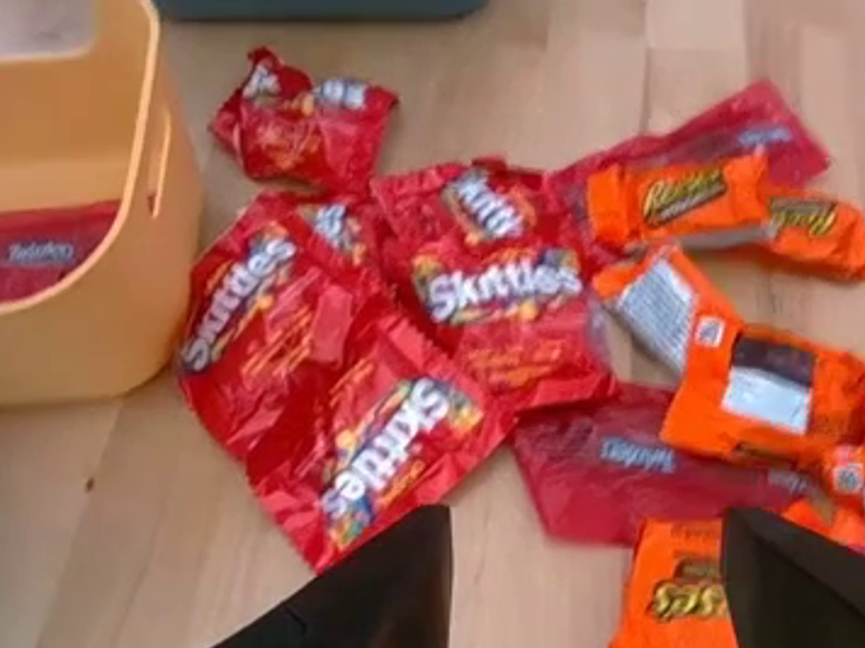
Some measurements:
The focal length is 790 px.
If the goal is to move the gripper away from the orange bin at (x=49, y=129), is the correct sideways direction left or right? right
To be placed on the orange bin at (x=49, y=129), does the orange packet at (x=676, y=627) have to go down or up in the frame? up
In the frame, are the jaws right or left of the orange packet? left
